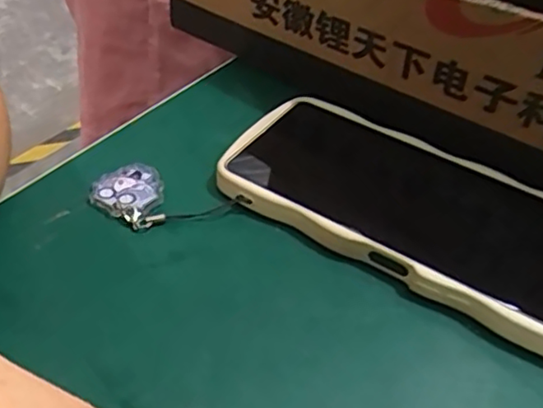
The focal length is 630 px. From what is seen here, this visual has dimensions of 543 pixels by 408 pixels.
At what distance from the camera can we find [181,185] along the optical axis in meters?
0.284

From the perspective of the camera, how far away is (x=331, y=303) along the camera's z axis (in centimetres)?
24.4

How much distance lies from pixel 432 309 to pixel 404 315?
0.011 meters

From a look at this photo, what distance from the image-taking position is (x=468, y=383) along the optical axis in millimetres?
223

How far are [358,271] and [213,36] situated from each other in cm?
18.6

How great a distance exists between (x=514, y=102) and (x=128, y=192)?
17.4cm

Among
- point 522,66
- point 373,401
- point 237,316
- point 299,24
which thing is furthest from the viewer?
point 299,24

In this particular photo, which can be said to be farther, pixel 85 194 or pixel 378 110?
pixel 378 110

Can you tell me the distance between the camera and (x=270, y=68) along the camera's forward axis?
0.352 m

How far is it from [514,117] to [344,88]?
0.086 metres

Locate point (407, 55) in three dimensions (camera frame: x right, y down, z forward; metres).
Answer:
(0.064, -0.070, 0.297)

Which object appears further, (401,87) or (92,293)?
(401,87)

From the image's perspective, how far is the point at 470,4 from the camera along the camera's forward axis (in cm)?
26.4

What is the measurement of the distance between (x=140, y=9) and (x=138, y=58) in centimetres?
4.8

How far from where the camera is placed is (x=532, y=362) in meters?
0.232

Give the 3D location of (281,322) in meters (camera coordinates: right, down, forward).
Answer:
(0.004, 0.044, 0.236)

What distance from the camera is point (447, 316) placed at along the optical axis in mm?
245

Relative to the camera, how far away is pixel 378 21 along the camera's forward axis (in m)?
0.293

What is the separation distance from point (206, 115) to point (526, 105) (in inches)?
6.05

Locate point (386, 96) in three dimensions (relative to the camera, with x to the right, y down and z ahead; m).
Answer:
(0.058, -0.054, 0.317)

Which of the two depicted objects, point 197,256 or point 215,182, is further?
point 215,182

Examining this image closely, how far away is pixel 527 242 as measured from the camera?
30.6 centimetres

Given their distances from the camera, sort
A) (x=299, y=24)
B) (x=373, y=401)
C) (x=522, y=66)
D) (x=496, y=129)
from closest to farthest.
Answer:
(x=373, y=401) → (x=522, y=66) → (x=496, y=129) → (x=299, y=24)
